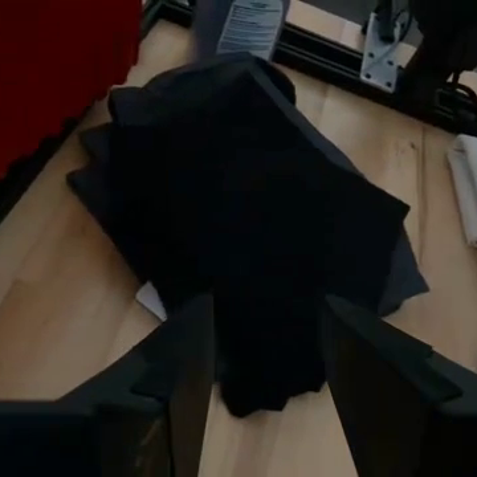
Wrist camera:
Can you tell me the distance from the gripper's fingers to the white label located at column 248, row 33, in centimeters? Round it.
~43 cm

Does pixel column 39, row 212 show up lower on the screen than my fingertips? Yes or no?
no

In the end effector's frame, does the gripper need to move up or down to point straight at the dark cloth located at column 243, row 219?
down

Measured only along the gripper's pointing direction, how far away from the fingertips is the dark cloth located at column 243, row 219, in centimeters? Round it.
~26 cm

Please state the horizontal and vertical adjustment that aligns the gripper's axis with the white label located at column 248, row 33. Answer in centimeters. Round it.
right 1 cm / up 11 cm

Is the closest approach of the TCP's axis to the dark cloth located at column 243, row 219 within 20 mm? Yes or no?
no

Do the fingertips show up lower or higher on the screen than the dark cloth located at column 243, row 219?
lower

